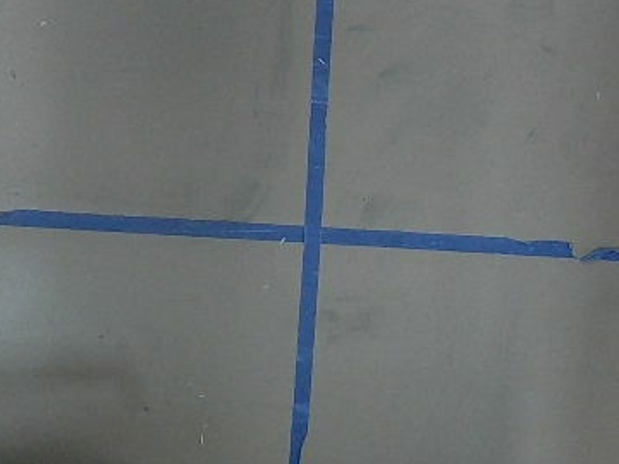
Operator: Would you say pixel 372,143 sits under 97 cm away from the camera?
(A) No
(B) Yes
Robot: B
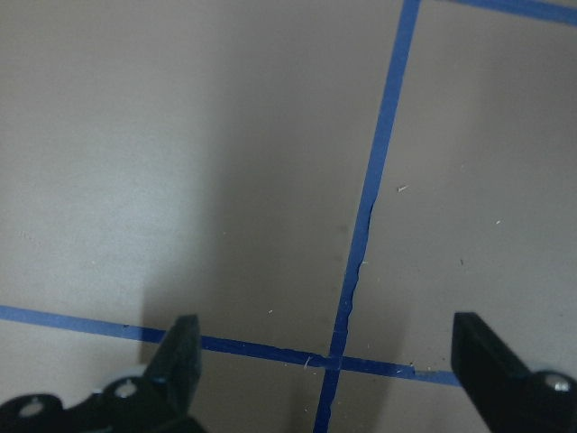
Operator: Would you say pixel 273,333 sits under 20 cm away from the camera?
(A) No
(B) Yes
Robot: A
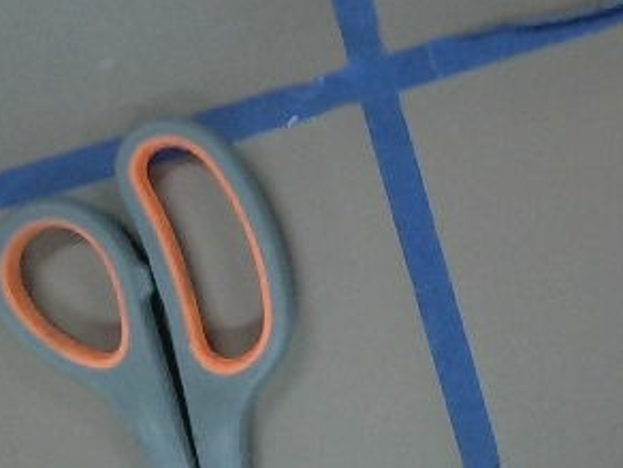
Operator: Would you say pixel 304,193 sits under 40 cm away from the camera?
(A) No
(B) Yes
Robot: B
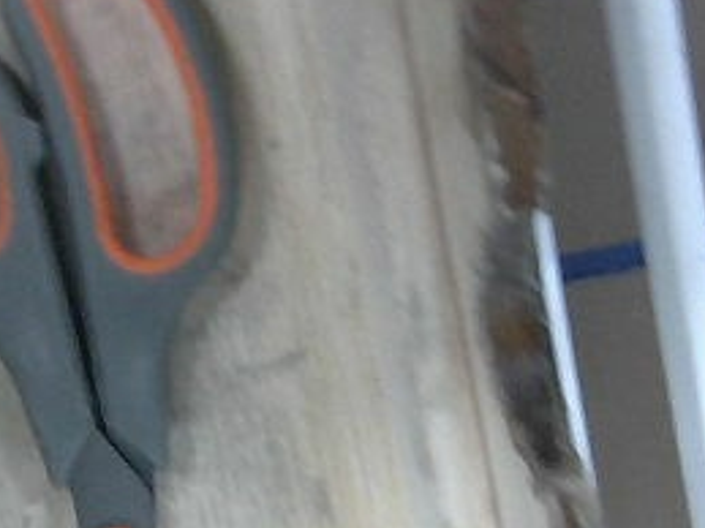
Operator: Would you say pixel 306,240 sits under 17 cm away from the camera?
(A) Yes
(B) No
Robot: B
